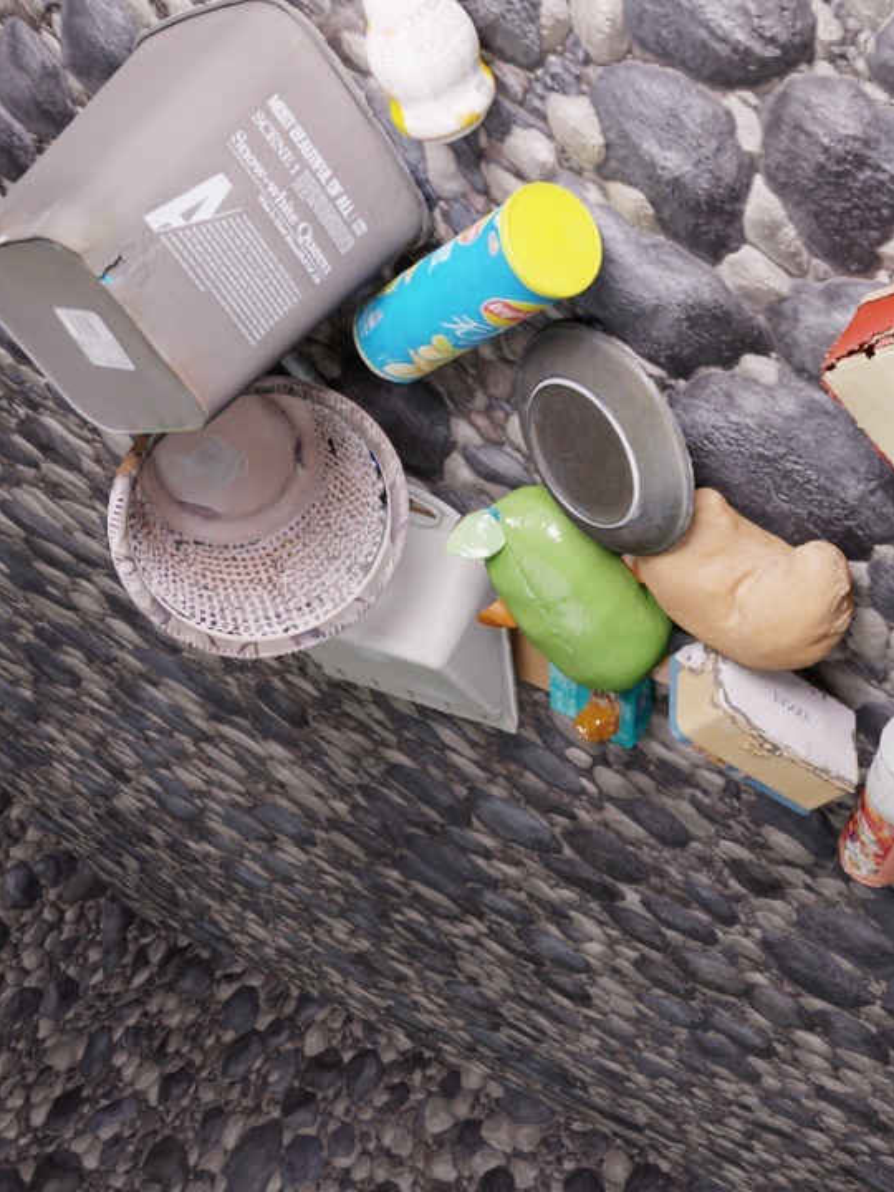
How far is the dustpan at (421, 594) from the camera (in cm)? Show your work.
Opposite edges: (347, 626), (518, 727)
Real size parallel to the image plane ~ 18.2 cm
Size in pixels = sqrt((518 - 347)**2 + (727 - 626)**2) = 199 px
Focal length ~ 1520 px
Distance = focal length * real size / size in pixels = 1520 * 18.2 / 199 = 139.0 cm
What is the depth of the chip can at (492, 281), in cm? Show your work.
Opposite edges: (363, 361), (589, 210)
Real size parallel to the image plane ~ 17.9 cm
Size in pixels = sqrt((589 - 363)**2 + (361 - 210)**2) = 272 px
Distance = focal length * real size / size in pixels = 1520 * 17.9 / 272 = 100.0 cm
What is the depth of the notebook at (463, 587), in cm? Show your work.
Opposite edges: (412, 481), (530, 687)
Real size parallel to the image plane ~ 21.8 cm
Size in pixels = sqrt((530 - 412)**2 + (687 - 481)**2) = 237 px
Distance = focal length * real size / size in pixels = 1520 * 21.8 / 237 = 139.8 cm
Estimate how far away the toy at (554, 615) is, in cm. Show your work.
Opposite edges: (466, 515), (646, 726)
Real size parallel to the image plane ~ 22.7 cm
Size in pixels = sqrt((646 - 466)**2 + (726 - 515)**2) = 277 px
Distance = focal length * real size / size in pixels = 1520 * 22.7 / 277 = 124.6 cm
